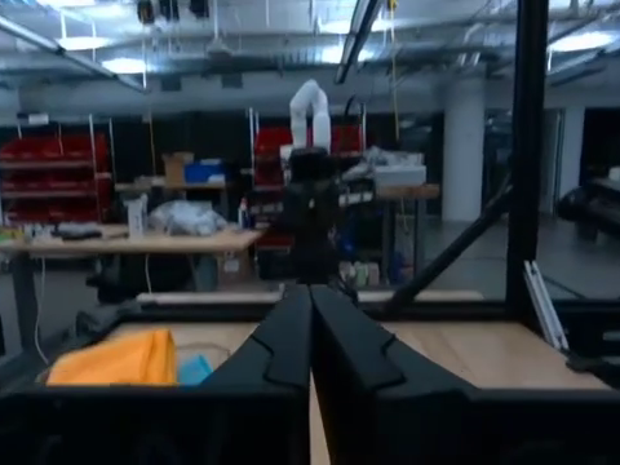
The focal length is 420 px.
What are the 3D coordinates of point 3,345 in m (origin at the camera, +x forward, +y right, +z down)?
(2.067, -1.620, 0.597)

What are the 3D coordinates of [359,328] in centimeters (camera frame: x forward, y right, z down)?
(7.9, 0.9, 1.8)

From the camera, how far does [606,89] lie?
14.960 ft

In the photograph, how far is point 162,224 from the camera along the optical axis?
2354 mm

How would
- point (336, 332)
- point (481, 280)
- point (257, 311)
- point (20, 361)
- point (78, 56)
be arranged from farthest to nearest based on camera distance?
point (78, 56) > point (481, 280) > point (20, 361) > point (257, 311) > point (336, 332)

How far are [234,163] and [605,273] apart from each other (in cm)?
346.9

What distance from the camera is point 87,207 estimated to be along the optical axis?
4.127 m

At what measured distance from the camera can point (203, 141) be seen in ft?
14.387

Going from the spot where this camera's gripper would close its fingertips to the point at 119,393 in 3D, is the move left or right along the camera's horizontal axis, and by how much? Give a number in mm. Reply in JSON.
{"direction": "left", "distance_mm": 18}

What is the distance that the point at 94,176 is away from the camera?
4.128 metres

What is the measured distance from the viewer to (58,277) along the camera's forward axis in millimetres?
3736

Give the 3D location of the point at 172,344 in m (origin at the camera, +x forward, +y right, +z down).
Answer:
(0.377, -0.127, 0.103)

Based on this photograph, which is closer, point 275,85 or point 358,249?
point 358,249

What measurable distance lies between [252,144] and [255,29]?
1.112 m

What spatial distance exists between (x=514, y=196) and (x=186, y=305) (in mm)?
627

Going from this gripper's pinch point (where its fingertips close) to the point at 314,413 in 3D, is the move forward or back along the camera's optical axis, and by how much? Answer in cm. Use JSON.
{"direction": "forward", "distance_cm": 36.3}

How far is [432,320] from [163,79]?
4.396 meters

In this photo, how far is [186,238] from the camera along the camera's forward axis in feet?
7.078

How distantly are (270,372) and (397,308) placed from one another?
739 mm

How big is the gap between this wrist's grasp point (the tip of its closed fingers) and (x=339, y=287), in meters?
0.671

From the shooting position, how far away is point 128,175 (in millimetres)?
4287

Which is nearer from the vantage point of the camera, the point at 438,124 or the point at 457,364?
the point at 457,364

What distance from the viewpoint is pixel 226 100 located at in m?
4.410

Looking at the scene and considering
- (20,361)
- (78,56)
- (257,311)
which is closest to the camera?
(257,311)

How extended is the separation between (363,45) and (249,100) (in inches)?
51.90

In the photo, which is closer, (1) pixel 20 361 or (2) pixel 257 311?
(2) pixel 257 311

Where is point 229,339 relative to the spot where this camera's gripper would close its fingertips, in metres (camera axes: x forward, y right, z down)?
(0.573, -0.136, 0.156)
